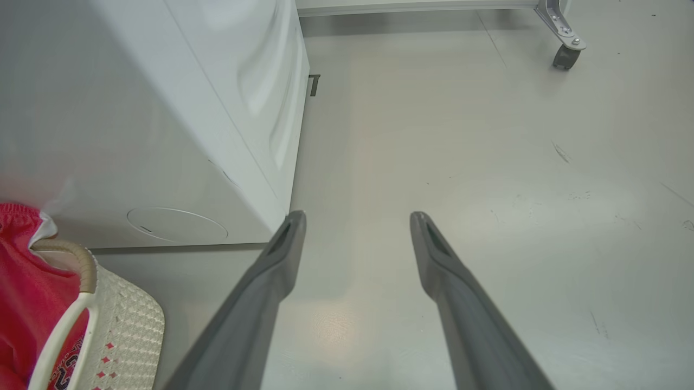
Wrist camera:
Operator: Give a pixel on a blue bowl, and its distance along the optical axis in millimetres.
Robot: I'd need a view that shows the blue bowl, and this one doesn't.
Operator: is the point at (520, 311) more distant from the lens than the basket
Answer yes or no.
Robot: yes
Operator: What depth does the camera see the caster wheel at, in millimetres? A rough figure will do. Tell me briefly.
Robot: The caster wheel sits about 523 millimetres away.
